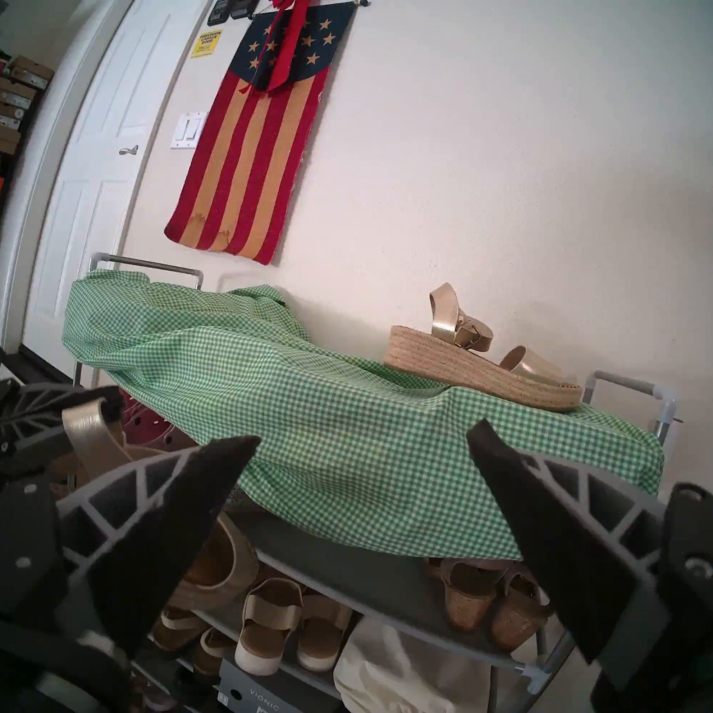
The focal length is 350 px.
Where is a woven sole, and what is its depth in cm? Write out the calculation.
Location: (415, 352)
Edge pixels: (387, 344), (580, 398)
Apparent span = sqrt((580 - 387)^2 + (398 - 344)^2) = 200 px
Actual span ≈ 24.8 cm
Depth = focal length * actual span / apparent span = 350 * 24.8 / 200 = 43.4 cm
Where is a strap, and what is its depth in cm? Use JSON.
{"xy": [316, 605], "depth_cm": 51.9}
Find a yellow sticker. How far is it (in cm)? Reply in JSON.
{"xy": [207, 40], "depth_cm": 91.8}
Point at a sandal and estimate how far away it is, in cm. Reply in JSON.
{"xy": [271, 615], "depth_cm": 46.6}
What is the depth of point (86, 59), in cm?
120.6
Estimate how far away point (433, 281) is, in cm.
67.3
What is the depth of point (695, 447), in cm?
50.5
